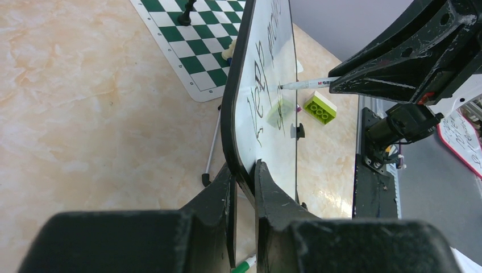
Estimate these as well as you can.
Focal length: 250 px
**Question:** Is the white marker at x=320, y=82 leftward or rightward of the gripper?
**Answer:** right

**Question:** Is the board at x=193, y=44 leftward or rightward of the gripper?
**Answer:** left

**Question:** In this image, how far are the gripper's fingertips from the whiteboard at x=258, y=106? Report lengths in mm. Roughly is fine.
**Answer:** 40

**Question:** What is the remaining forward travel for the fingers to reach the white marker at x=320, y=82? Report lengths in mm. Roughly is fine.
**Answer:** 138

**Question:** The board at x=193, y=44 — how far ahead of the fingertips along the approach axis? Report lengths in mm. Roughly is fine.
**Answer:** 352

